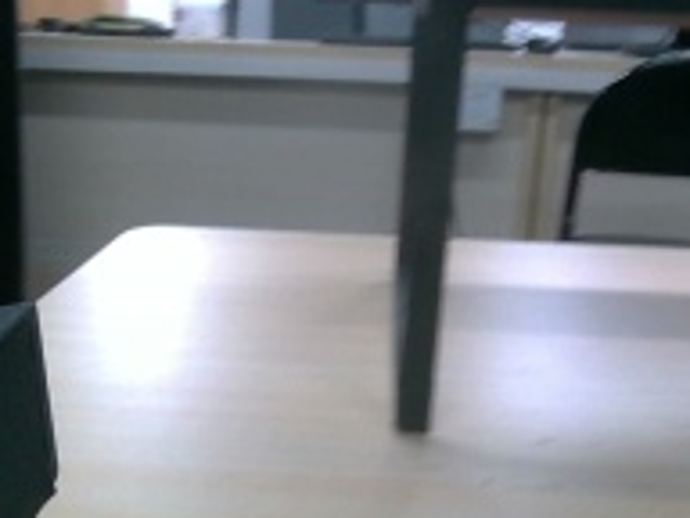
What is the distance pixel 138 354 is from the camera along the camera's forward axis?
351 mm

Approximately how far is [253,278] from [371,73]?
42.08 inches

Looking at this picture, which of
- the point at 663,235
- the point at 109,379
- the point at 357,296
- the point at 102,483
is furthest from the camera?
the point at 663,235

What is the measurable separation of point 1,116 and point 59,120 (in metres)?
0.280

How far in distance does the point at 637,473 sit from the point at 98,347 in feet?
0.765

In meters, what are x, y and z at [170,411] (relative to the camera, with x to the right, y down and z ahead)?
(-0.067, 0.059, 0.299)

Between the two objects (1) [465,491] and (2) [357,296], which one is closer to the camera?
(1) [465,491]

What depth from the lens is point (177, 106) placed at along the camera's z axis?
59.17 inches

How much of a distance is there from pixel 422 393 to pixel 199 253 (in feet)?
0.876

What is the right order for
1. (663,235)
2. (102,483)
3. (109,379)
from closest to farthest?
(102,483)
(109,379)
(663,235)

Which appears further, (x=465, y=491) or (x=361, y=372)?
(x=361, y=372)

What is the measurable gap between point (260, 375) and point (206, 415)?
4.3 centimetres

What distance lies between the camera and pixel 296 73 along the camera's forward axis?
1473 mm

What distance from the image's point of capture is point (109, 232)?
1.571m

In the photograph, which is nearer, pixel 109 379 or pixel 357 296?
pixel 109 379

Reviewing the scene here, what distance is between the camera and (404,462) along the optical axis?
27.1 cm

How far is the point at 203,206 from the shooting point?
1548 millimetres

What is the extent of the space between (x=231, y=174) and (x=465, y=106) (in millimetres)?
466

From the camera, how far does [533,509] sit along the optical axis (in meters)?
0.247

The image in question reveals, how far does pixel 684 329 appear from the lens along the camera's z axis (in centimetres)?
40.6

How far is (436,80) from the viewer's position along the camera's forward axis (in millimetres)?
213

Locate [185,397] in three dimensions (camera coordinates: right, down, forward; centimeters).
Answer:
(-6.4, 5.5, 31.1)

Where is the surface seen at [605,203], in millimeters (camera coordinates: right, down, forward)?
(485, -103, 1456)
